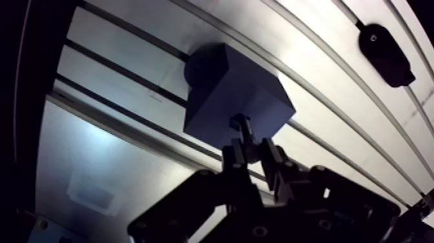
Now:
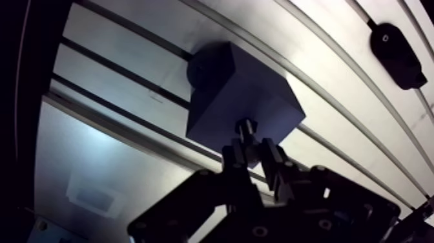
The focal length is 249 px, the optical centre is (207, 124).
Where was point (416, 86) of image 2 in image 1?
[406, 84]
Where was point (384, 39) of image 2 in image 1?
[372, 39]
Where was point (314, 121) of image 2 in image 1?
[306, 119]
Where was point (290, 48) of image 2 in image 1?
[281, 49]
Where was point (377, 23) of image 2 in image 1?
[365, 24]
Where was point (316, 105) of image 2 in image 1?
[308, 102]
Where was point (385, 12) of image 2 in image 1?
[373, 13]
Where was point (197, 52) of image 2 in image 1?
[193, 53]
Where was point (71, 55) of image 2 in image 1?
[74, 56]
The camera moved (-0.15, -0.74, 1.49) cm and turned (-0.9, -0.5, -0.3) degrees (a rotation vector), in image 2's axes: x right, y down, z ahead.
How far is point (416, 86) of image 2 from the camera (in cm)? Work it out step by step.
Same point in image 1: (406, 84)
Lens distortion: too large to triangulate
Depth ≈ 23.0 cm
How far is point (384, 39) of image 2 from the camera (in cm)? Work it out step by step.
Same point in image 1: (372, 39)
Lens distortion: too large to triangulate
Depth ≈ 20.8 cm
